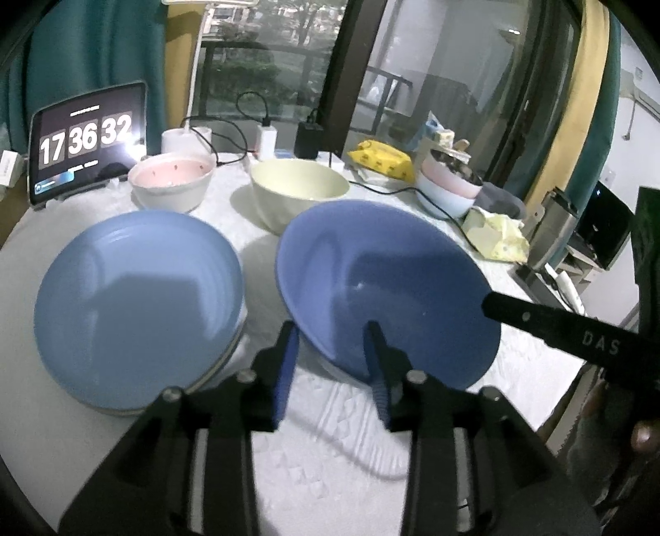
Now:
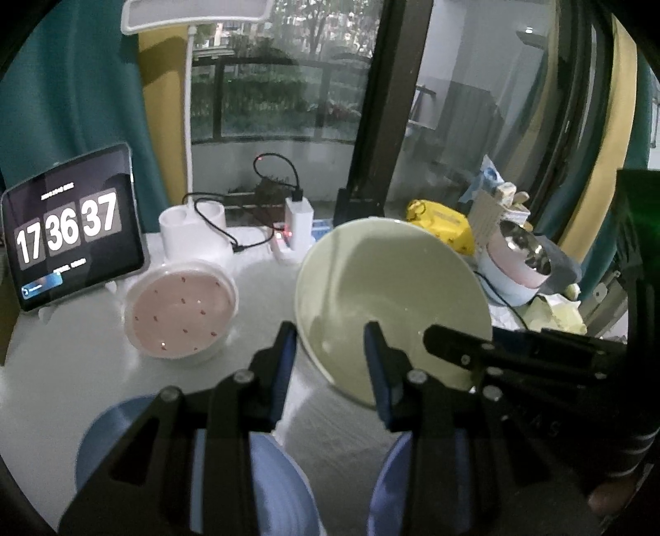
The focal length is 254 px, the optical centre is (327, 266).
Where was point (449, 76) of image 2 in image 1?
[401, 53]
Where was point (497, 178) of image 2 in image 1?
[437, 126]
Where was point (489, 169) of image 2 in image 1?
[431, 121]
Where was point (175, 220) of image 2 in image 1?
[174, 134]
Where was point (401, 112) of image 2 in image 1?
[356, 79]
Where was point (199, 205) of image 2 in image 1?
[193, 127]
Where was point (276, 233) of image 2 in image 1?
[248, 153]
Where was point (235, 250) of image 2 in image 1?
[217, 165]
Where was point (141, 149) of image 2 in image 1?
[155, 87]
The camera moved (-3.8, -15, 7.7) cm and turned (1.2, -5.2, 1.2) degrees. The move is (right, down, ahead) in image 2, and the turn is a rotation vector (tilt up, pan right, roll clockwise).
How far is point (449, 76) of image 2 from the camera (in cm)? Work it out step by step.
In image 1: (401, 53)
Lens distortion: too large to triangulate
Depth: about 39.6 cm
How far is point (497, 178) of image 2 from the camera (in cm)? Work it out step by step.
In image 1: (437, 126)
Lens distortion: too large to triangulate
Depth: about 39.1 cm
